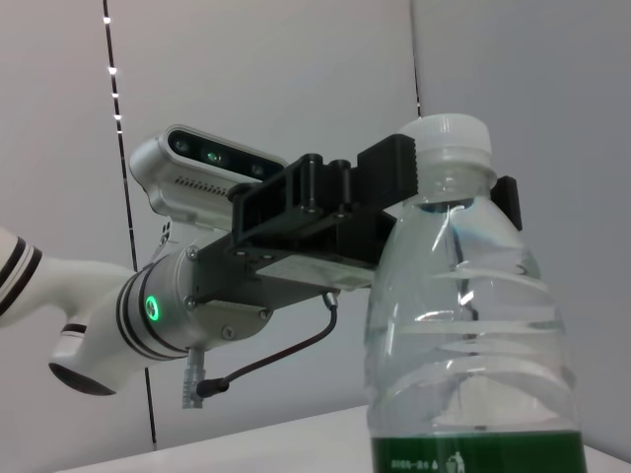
(1) Which lies at a shorter distance from the camera: the point at <595, 279> or the point at <36, 426>?
1: the point at <595, 279> 2: the point at <36, 426>
Solution: 1
(2) How do the point at <327, 456> and the point at <615, 201> compare, which is closer to the camera?
1: the point at <615, 201> 2: the point at <327, 456>
Solution: 1
(3) How far are the point at <595, 279> and the point at <615, 201> from each other?
1: 3 inches 2: 6 inches 3: 2 inches
Solution: 1
(4) How far away from the viewer does the point at <64, 24> sit?
1: 105 inches 2: 54 inches 3: 14 inches 4: 27 inches
Solution: 4
